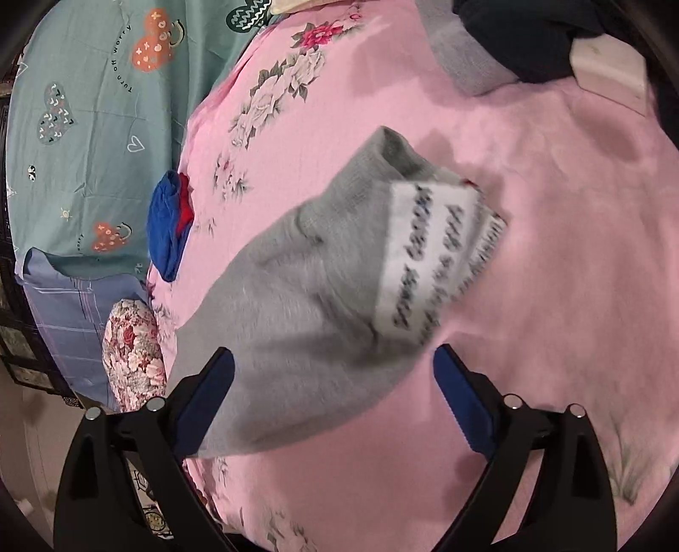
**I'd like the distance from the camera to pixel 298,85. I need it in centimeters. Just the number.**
25.4

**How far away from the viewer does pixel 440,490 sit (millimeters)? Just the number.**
105

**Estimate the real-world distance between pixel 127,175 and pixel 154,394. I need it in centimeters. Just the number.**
61.9

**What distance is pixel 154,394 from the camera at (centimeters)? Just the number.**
57.8

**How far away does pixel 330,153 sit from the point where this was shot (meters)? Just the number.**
0.203

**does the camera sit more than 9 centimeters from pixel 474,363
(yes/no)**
yes

